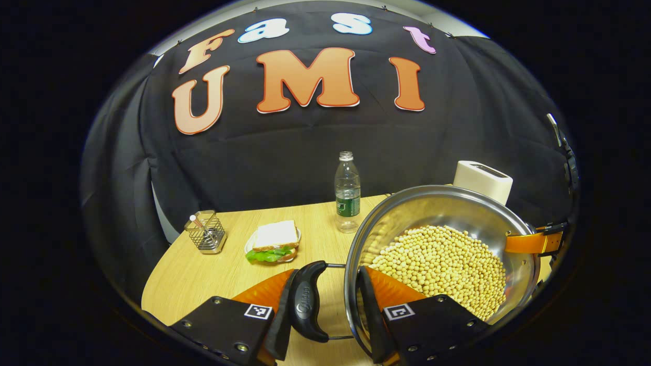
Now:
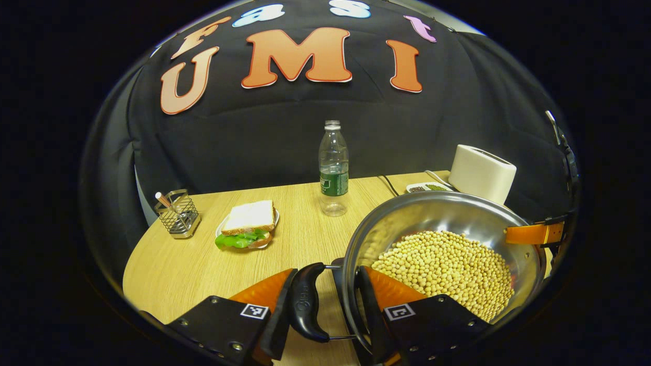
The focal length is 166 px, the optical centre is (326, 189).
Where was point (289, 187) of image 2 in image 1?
[306, 205]
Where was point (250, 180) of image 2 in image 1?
[269, 198]
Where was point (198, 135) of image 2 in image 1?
[217, 156]
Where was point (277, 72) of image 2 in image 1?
[290, 97]
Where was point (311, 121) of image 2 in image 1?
[323, 145]
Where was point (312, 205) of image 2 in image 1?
[328, 224]
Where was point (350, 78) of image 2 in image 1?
[357, 102]
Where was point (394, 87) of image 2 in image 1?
[398, 107]
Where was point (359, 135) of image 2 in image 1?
[368, 156]
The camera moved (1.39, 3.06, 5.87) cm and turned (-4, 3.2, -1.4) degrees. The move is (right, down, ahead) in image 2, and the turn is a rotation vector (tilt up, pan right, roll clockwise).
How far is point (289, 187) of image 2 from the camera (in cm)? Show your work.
Same point in image 1: (306, 205)
Lens distortion: small
Without the rotation = (306, 205) rotated by (4, -3.2, 1.4) degrees = (296, 193)
Disparity in x = 296 - 289 = 7 px, too small to triangulate
Depth ≈ 50.7 cm
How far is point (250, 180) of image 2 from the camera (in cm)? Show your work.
Same point in image 1: (269, 198)
Lens distortion: small
Without the rotation = (269, 198) rotated by (4, -3.2, 1.4) degrees = (258, 185)
Disparity in x = 258 - 250 = 8 px, too small to triangulate
Depth ≈ 58.1 cm
